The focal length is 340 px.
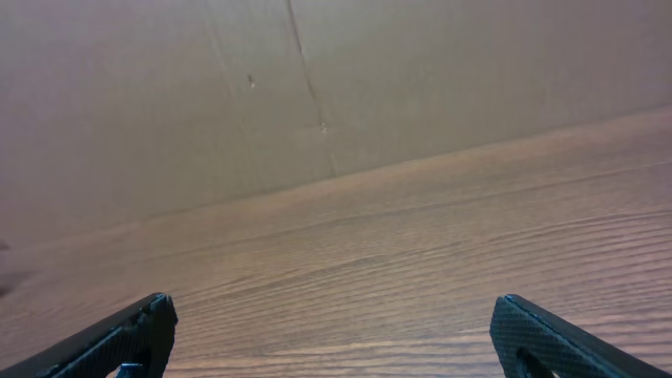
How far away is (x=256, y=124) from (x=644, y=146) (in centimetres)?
58.9

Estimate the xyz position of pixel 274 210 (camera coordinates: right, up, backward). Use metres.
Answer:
(-0.102, -0.040, -0.598)

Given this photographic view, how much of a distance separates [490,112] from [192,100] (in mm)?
526

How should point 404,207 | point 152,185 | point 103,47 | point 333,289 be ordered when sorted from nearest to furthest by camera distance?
1. point 333,289
2. point 404,207
3. point 103,47
4. point 152,185

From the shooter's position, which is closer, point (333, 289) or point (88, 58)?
point (333, 289)

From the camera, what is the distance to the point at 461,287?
1.082 feet

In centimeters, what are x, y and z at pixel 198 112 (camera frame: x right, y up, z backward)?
(-24.6, 13.7, -62.4)

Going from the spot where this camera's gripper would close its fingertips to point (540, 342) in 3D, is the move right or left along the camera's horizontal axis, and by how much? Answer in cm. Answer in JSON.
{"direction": "right", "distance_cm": 4.6}

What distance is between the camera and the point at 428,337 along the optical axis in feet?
0.952

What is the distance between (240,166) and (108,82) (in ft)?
0.910

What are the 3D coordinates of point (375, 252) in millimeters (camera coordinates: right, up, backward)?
(51, -79, -413)

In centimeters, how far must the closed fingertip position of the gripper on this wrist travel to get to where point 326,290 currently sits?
29.4

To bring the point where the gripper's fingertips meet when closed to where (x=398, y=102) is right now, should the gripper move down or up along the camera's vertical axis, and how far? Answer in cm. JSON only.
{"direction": "up", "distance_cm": 18.2}

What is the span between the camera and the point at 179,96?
0.613m

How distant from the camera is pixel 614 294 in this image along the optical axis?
27.7 cm

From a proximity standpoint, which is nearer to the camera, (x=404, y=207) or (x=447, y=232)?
(x=447, y=232)

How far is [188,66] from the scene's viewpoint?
1.936 ft

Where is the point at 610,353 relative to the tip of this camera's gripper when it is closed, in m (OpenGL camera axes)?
(0.050, 0.005, 0.034)

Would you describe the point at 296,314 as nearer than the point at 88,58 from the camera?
Yes

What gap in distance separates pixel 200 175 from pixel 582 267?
0.625 meters

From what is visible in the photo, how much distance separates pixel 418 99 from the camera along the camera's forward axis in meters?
0.582

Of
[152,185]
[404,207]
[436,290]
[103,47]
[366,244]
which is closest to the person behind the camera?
[436,290]

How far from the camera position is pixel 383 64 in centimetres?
56.3

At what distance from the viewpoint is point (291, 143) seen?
634 millimetres

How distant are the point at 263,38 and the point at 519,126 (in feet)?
1.510

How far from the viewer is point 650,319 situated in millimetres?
251
